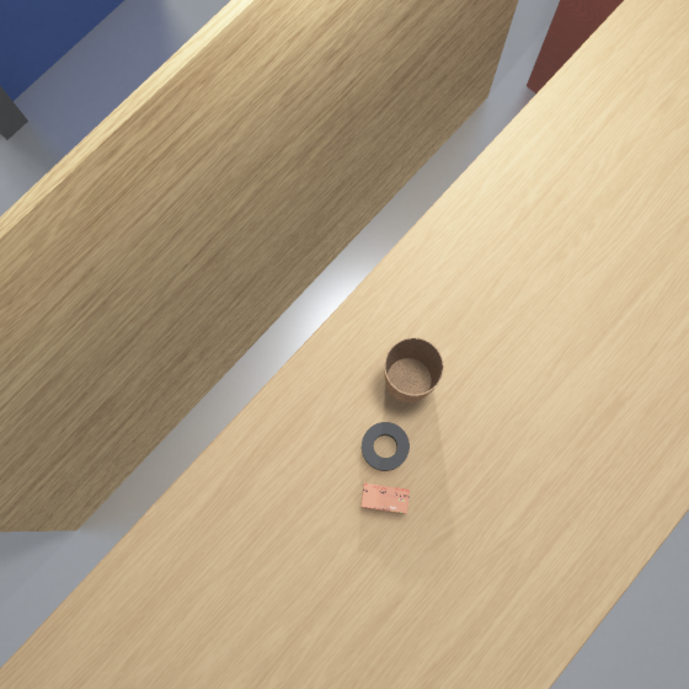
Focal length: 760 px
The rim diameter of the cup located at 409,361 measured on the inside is 0.073 m.
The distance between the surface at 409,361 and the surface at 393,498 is 0.193 m.
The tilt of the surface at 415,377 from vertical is 90°.
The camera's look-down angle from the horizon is 77°.
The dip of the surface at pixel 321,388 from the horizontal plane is 0°.
